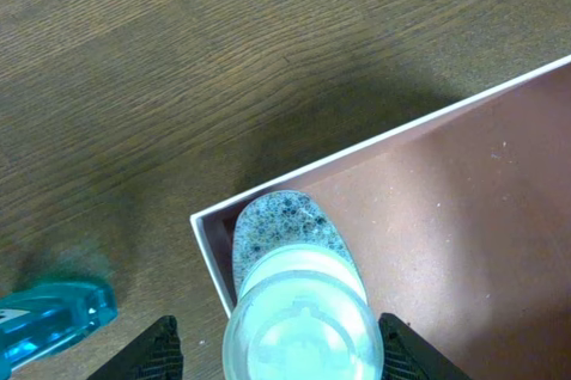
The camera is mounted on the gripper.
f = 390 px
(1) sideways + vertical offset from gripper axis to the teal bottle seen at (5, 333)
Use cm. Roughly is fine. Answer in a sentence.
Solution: Aligning the claw with the teal bottle seen at (5, 333) in the tool frame takes 11 cm to the left and 4 cm down.
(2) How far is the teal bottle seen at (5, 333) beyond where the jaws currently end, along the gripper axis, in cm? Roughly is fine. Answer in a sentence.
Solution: The along-axis distance from the fingertips to the teal bottle seen at (5, 333) works out to 4 cm.
